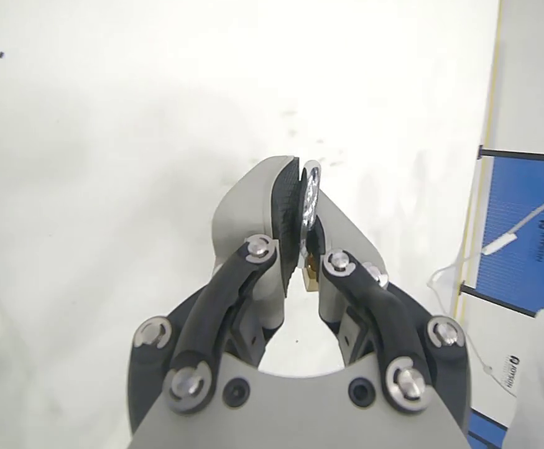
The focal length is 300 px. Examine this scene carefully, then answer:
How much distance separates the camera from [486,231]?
257.1 cm

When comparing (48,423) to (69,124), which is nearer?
(69,124)

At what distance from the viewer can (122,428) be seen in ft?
0.593

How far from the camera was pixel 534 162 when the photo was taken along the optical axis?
2115mm

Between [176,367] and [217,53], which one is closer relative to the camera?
[176,367]

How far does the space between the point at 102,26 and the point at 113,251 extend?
0.095m

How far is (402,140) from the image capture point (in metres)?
0.284

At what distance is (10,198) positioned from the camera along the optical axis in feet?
0.373

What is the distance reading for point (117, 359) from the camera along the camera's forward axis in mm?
164

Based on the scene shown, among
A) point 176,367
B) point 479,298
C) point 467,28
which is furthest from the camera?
point 479,298

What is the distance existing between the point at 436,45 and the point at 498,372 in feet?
12.849

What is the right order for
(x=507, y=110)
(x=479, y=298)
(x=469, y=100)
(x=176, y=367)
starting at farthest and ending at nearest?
(x=479, y=298) > (x=507, y=110) > (x=469, y=100) > (x=176, y=367)

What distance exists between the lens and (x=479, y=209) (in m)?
2.562

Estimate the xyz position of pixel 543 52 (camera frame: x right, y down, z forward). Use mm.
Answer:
(2021, -1262, 1789)

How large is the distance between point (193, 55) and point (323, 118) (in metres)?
0.100

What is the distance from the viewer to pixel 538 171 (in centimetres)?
210.7

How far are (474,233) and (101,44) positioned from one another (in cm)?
323.9

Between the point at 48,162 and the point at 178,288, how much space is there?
87mm

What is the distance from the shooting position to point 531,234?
2251mm

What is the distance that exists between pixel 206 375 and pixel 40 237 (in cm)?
10.0

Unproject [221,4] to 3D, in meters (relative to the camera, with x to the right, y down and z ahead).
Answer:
(-0.026, -0.107, 0.135)

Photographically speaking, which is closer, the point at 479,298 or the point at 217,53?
the point at 217,53

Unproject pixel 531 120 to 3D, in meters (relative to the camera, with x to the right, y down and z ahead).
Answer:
(2.049, -0.804, 2.011)
